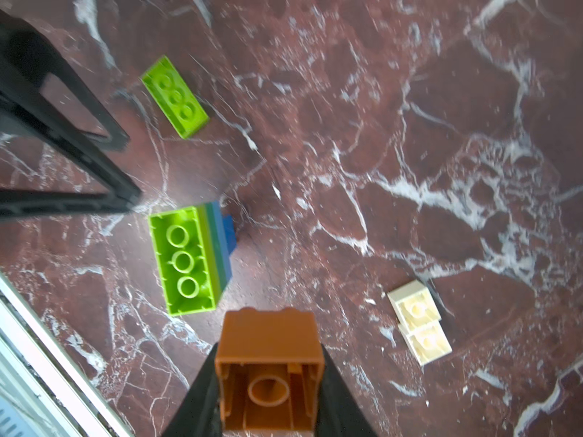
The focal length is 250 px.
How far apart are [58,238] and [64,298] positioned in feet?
0.210

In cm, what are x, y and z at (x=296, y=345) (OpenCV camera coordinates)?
(0.1, 3.6, 7.6)

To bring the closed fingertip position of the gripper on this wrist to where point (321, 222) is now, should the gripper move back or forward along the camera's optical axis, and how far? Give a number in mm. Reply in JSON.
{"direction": "forward", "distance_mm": 158}

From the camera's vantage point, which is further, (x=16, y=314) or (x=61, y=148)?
(x=16, y=314)

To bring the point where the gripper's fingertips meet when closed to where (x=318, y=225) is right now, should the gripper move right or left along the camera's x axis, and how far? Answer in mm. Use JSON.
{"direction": "right", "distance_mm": 35}

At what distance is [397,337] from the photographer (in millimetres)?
272

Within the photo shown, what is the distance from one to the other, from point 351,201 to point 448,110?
118 millimetres

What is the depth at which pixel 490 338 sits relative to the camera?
276mm

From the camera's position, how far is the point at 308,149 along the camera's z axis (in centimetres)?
24.4

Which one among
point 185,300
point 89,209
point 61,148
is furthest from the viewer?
point 185,300

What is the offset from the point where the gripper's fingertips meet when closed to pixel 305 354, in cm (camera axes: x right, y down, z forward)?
(1.3, -1.2, -2.2)

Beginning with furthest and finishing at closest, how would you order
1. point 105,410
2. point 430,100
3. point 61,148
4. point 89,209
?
point 105,410, point 430,100, point 89,209, point 61,148

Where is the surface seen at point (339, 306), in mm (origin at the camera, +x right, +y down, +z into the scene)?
(48, 86, 265)

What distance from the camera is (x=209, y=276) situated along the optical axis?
0.499ft

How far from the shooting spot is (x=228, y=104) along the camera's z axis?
23.5 cm

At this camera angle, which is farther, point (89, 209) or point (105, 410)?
point (105, 410)

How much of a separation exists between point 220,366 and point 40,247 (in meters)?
0.306

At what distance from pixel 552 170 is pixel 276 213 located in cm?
26.2

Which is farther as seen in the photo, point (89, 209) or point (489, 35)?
point (489, 35)

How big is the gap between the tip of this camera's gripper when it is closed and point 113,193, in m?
0.104

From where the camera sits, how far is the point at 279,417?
8.2 centimetres

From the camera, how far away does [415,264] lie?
0.862 feet

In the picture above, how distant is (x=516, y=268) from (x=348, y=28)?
0.271 metres

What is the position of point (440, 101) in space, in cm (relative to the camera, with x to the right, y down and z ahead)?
(13.8, -10.2, 24.4)

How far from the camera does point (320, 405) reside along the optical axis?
75 mm

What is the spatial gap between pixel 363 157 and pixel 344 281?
4.66 inches

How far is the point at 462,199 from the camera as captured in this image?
0.256m
